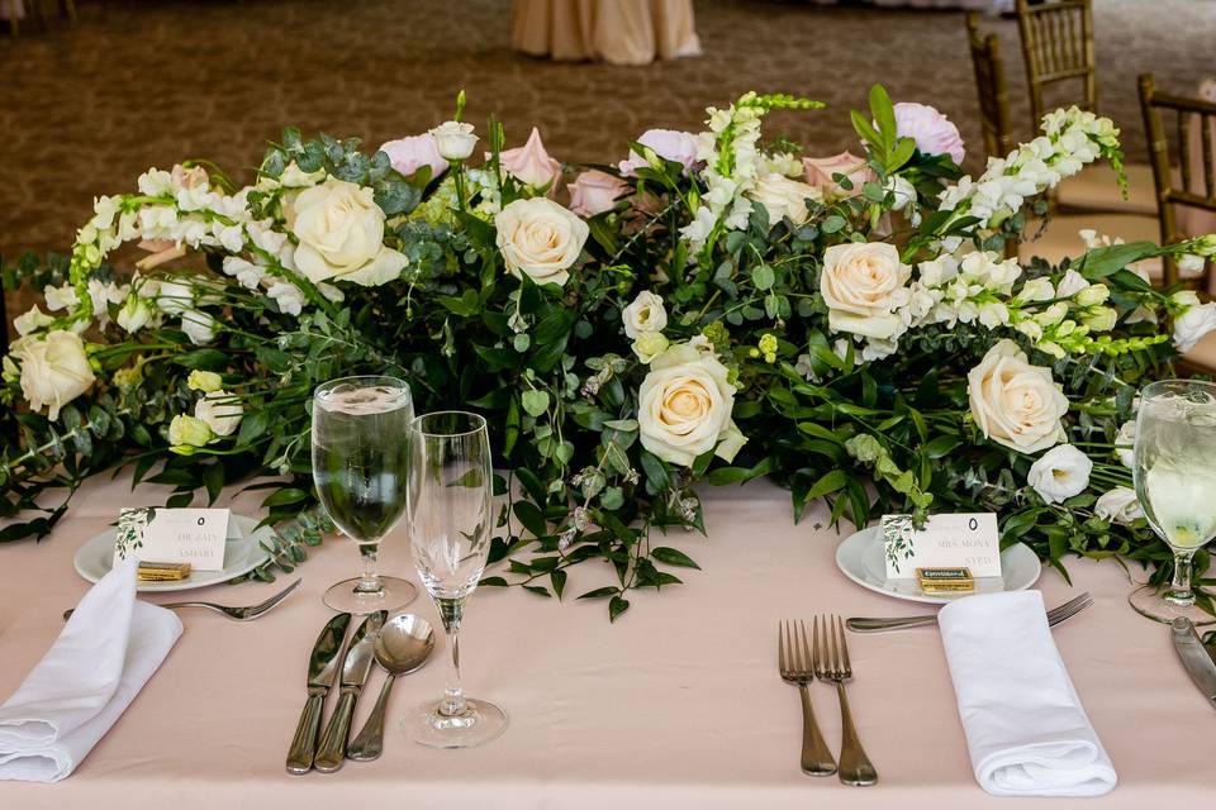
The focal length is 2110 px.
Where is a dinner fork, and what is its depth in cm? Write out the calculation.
Position in the image: (931, 619)
Opposite edges: (850, 627), (1091, 604)
Size in pixels = √((1091 - 850)² + (627 - 604)²) = 242 px
Actual size ≈ 17.7 cm
Depth = focal length × actual size / size in pixels = 2110 × 17.7 / 242 = 154.3 cm
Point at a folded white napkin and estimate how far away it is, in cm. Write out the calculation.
Position in the image: (1019, 700)
Opposite edges: (970, 596), (1064, 794)
Size in pixels = √((1064 - 970)² + (794 - 596)²) = 219 px
Actual size ≈ 14.7 cm
Depth = focal length × actual size / size in pixels = 2110 × 14.7 / 219 = 141.6 cm
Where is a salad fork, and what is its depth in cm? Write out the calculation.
Position in the image: (839, 675)
Opposite edges: (823, 616), (860, 786)
Size in pixels = √((860 - 823)² + (786 - 616)²) = 174 px
Actual size ≈ 12.2 cm
Depth = focal length × actual size / size in pixels = 2110 × 12.2 / 174 = 147.9 cm
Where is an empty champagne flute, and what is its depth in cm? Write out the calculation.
Position in the image: (451, 558)
Opposite edges: (449, 411), (454, 746)
Size in pixels = √((454 - 449)² + (746 - 411)²) = 335 px
Actual size ≈ 22.0 cm
Depth = focal length × actual size / size in pixels = 2110 × 22.0 / 335 = 138.6 cm
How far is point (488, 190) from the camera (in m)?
1.74
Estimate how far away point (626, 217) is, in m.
1.84
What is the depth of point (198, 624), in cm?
156.8
